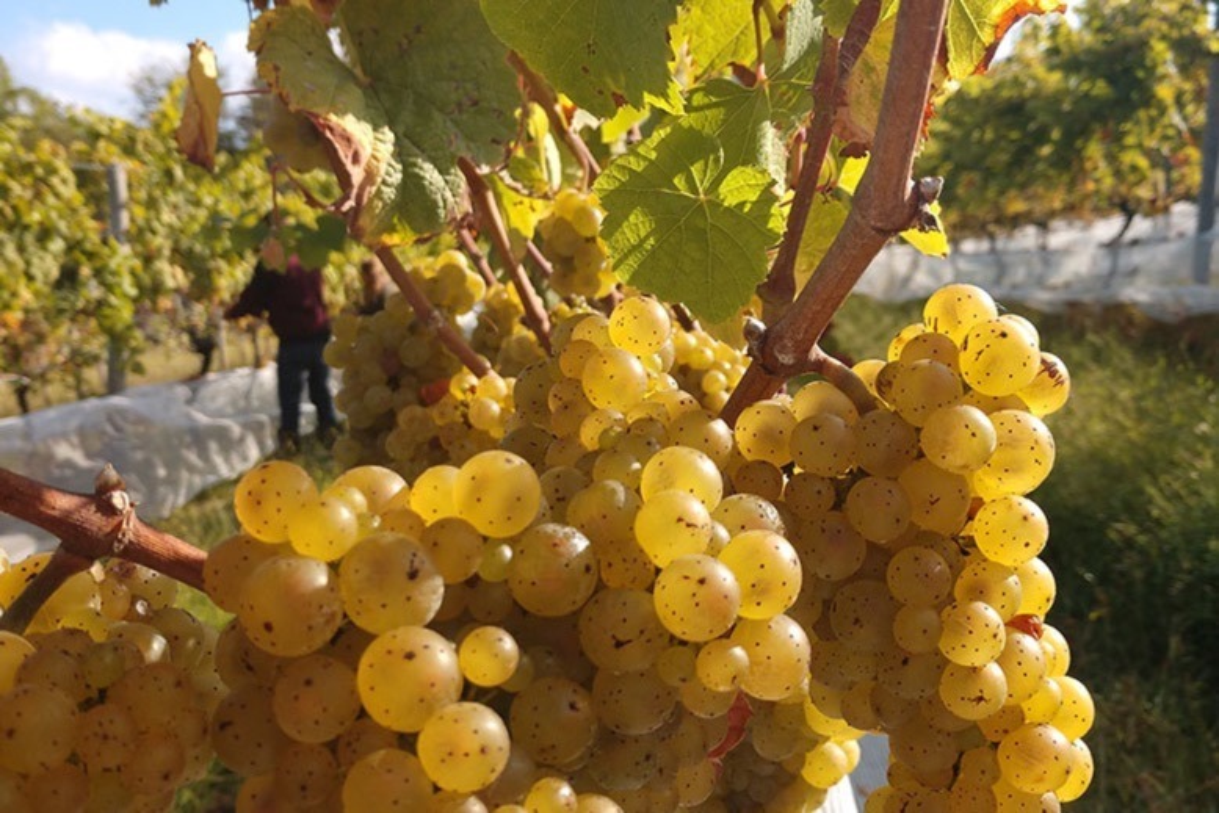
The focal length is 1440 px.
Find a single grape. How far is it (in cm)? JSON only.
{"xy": [408, 677], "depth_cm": 21.2}
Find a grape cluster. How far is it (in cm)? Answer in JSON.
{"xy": [423, 375], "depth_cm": 38.8}
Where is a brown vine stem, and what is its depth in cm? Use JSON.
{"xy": [505, 249], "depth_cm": 35.1}
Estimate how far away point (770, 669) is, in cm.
23.3
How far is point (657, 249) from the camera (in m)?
0.288
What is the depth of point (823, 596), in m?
0.255
